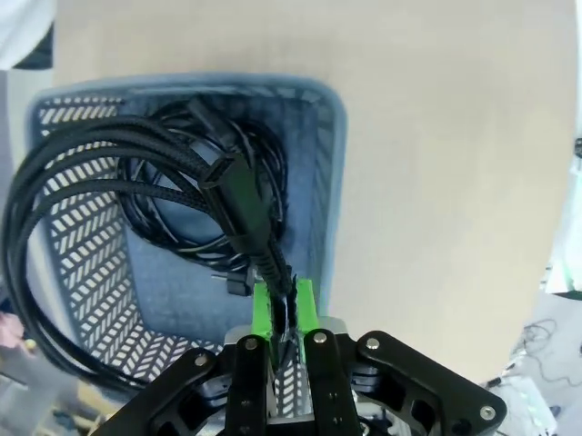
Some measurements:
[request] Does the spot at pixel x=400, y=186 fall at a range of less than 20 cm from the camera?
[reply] no
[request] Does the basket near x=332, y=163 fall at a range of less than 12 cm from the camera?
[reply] no
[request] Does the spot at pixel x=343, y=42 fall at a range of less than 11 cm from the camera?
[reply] no
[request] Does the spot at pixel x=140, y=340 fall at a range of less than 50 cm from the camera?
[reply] yes
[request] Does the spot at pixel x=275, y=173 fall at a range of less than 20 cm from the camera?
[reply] no
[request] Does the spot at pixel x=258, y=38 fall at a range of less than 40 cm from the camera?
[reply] yes
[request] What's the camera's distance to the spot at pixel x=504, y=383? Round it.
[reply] ~158 cm
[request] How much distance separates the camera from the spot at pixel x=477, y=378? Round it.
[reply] ~40 cm
